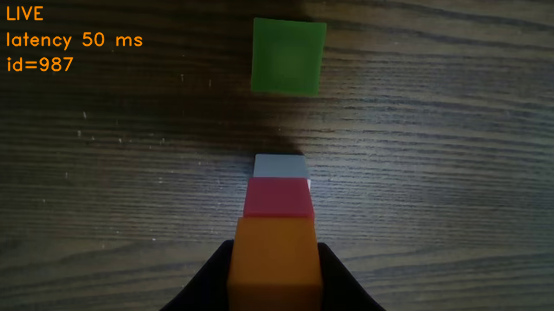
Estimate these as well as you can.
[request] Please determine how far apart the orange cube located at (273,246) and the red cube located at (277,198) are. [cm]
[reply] The distance is about 2.7 centimeters.
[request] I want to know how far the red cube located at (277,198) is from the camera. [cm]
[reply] 10.8 centimeters.
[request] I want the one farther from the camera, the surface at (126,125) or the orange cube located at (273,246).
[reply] The surface at (126,125), by depth.
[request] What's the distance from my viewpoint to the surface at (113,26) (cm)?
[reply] I'd say 12.1 centimeters.
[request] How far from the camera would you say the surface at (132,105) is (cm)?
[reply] About 13.5 centimeters.
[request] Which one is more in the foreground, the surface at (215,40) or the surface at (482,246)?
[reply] That would be the surface at (215,40).
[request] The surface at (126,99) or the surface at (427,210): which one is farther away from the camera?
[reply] That would be the surface at (427,210).
